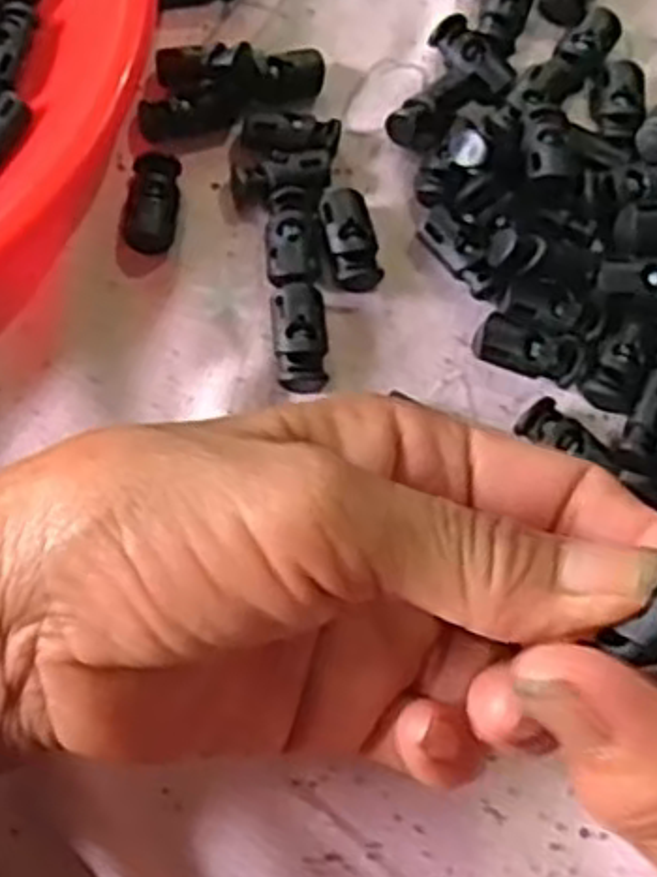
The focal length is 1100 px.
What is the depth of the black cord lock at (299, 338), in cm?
28.8
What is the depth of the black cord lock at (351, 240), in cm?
30.1
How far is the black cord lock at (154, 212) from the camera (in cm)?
30.2
